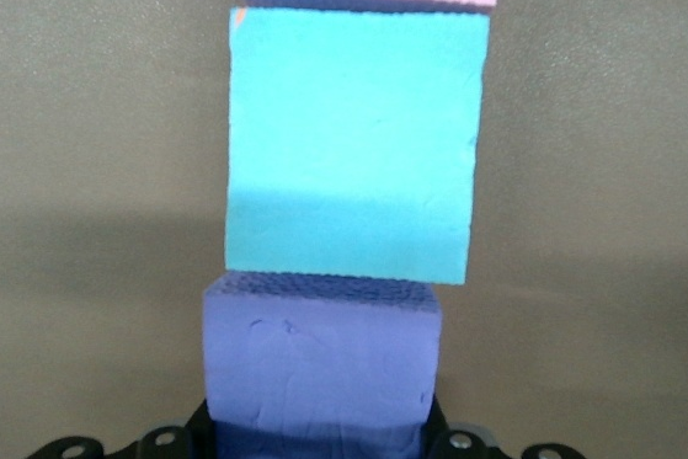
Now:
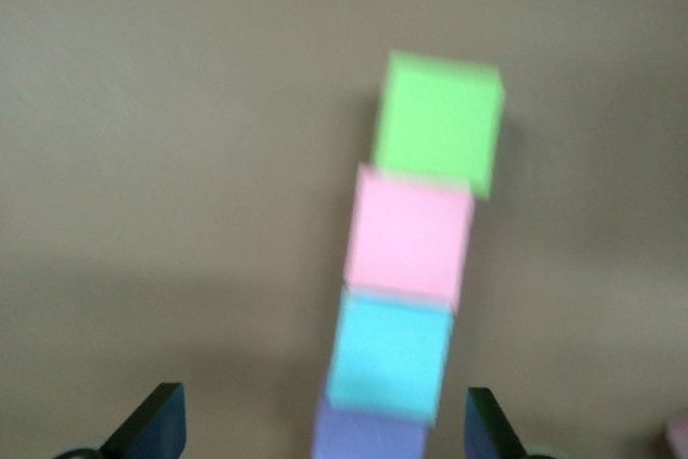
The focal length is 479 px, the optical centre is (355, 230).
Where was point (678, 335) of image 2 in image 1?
out of view
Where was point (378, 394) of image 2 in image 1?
[321, 227]
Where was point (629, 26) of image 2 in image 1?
out of view
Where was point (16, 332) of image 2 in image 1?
out of view
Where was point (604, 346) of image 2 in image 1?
out of view
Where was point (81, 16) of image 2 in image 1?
out of view
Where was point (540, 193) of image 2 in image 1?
out of view
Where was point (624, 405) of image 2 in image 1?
out of view
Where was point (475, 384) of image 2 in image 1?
[527, 231]
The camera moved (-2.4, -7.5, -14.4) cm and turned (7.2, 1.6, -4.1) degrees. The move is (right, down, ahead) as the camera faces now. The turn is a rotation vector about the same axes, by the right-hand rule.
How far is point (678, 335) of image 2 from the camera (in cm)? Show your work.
In image 1: out of view, so can't triangulate
Estimated depth ≈ 30.4 cm
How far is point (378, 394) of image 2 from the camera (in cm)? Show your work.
In image 1: (321, 227)
Lens distortion: small
Without the rotation = (321, 227) rotated by (-7.2, -1.6, 4.1) degrees = (305, 285)
Parallax in y = 285 − 394 = -109 px
Pixels from centre = 285 − 230 = 55 px
Depth = (focal length × move down − pixels from centre × move ahead) / parallax = (479 × (-7.5) − 55 × (-14.4)) / (-109) = (-3592.5 − (-792)) / (-109) = -2800.5 / (-109) = 25.7 cm
